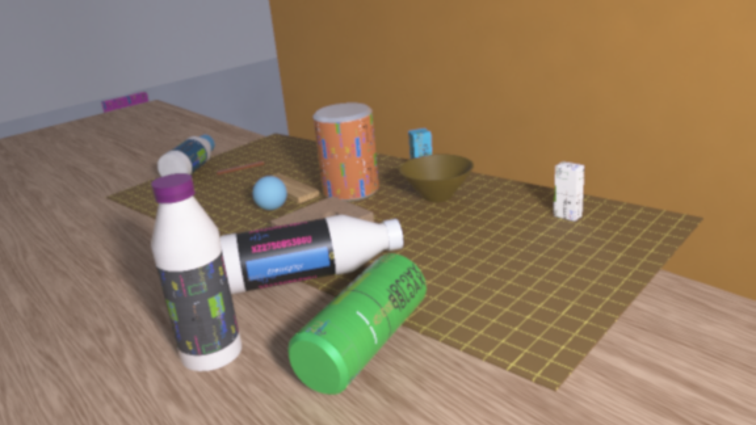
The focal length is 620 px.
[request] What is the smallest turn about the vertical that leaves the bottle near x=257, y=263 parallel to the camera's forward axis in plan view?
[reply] about 78°
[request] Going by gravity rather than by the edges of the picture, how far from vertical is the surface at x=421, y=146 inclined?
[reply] about 1°
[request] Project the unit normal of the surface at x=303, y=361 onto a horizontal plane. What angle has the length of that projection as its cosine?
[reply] about 0°
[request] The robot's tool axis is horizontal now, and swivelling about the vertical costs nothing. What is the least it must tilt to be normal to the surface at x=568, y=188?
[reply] about 0°
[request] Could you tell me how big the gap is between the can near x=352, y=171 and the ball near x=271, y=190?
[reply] about 1.9 inches
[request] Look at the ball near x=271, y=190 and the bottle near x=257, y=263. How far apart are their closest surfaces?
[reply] about 5.4 inches
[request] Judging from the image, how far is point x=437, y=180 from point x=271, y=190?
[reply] about 8.0 inches
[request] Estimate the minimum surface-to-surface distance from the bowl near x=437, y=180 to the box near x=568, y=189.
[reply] about 3.9 inches
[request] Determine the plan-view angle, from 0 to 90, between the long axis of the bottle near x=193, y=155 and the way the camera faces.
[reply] about 13°
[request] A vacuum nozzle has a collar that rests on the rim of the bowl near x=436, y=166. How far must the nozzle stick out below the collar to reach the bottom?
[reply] about 1.5 inches
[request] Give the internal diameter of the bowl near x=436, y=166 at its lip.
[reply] about 3.3 inches
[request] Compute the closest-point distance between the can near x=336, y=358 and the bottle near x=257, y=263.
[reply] about 1.5 inches
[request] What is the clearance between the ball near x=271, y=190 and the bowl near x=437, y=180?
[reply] about 5.7 inches
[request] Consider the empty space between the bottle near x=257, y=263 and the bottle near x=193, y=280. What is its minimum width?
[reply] about 1.6 inches
